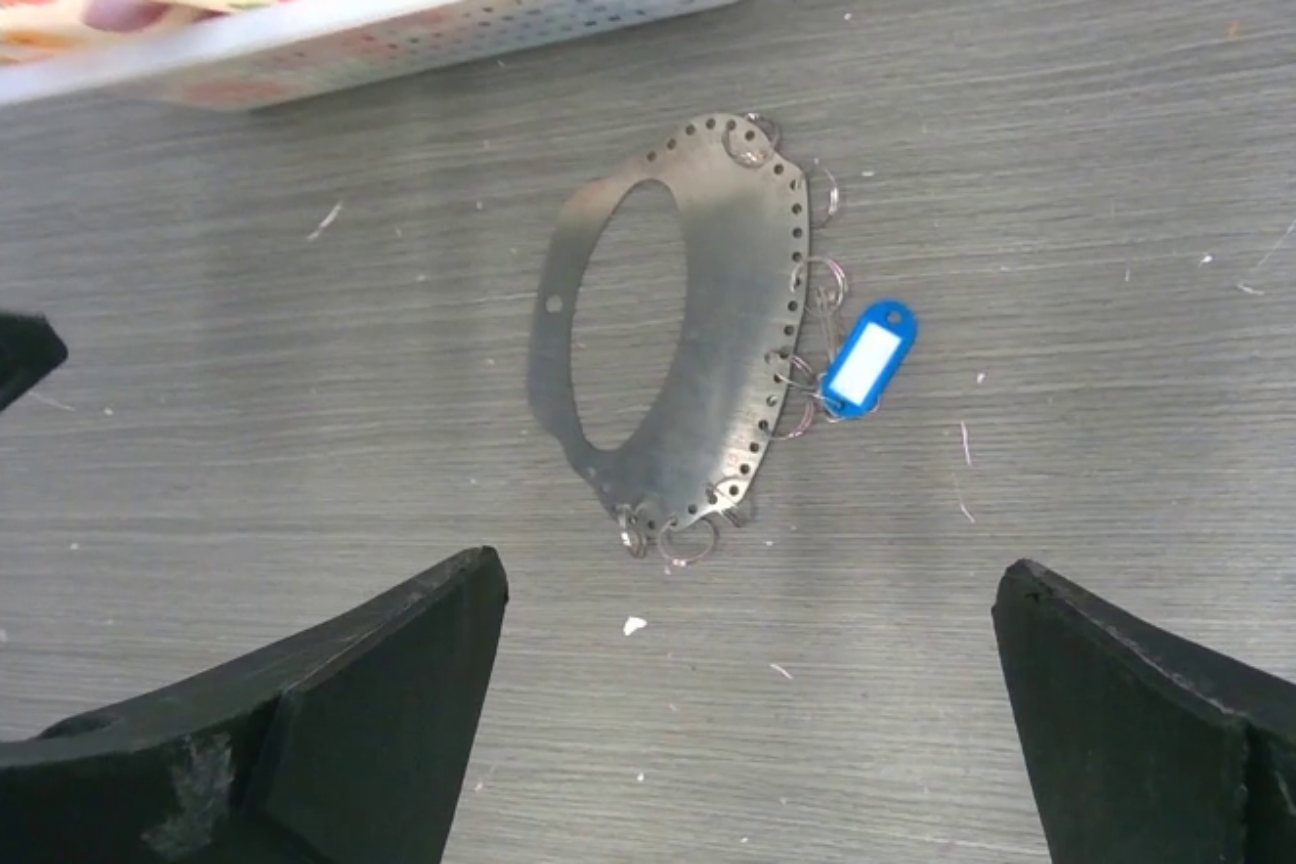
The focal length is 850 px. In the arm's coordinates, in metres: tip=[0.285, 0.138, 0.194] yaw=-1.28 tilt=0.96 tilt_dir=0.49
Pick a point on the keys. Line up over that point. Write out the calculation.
Keys: pixel (868, 360)
Going straight down, the gripper lands at: (883, 550)
Error right in the image ≈ -0.003 m
Error up in the image ≈ 0.072 m
Image right, in the arm's axes = (cos(yaw), sin(yaw)) = (cos(-1.28), sin(-1.28)) = (0.287, -0.958)
Image up, in the arm's axes = (-sin(yaw), cos(yaw)) = (0.958, 0.287)
Move = error right × image right + error up × image up = -0.003 × (0.287, -0.958) + 0.072 × (0.958, 0.287) = (0.068, 0.024) m
New position = tip + move = (0.285, 0.138) + (0.068, 0.024) = (0.353, 0.162) m
Distance to move = √(0.068² + 0.024²) = 0.072 m
Lined up before the move (within 0.02 m)? 0.072 ≥ 0.02, so no
